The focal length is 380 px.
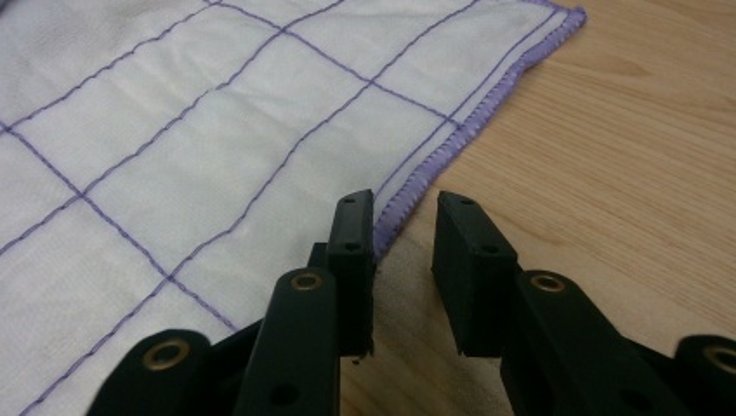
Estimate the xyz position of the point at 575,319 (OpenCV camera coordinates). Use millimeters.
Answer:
(32, 18, 59)

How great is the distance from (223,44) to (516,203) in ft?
0.445

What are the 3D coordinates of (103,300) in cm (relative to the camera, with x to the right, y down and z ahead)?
(-7.4, 2.6, 10.5)

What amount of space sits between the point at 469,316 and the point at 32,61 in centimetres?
19.7

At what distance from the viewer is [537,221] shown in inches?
4.70

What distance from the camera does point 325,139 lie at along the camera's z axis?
13.4 cm

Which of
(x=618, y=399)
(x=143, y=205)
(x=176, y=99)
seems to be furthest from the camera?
(x=176, y=99)

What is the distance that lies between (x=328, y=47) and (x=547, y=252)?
11.8 centimetres

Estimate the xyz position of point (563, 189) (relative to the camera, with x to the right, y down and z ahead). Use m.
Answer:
(0.065, -0.006, 0.125)

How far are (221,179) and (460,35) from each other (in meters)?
0.113

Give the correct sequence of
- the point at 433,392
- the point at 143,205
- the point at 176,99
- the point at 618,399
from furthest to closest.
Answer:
the point at 176,99
the point at 143,205
the point at 433,392
the point at 618,399

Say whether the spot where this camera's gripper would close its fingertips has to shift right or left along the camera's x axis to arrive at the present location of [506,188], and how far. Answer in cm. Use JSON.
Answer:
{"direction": "right", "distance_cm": 3.7}

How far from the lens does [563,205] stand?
0.122 m

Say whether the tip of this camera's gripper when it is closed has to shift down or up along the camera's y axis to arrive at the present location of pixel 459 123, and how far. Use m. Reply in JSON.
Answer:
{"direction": "up", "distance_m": 0.037}

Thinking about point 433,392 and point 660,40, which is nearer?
point 433,392

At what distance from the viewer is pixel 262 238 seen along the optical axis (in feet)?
0.377

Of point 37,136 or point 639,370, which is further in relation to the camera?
point 37,136

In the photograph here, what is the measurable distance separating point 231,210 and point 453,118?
8.4 cm

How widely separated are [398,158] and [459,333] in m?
0.068

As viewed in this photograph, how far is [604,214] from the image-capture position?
0.396 feet

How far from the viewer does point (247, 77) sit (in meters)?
0.150

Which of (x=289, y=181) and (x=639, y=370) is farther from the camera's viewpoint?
(x=289, y=181)

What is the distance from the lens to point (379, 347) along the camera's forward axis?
10.0 cm

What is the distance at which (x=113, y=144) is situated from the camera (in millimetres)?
132

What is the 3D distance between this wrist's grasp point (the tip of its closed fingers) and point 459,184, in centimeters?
2.9

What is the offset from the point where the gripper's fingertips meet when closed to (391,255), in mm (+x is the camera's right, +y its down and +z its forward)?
(-2, 8, 1)

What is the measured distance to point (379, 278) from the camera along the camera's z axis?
0.110 metres
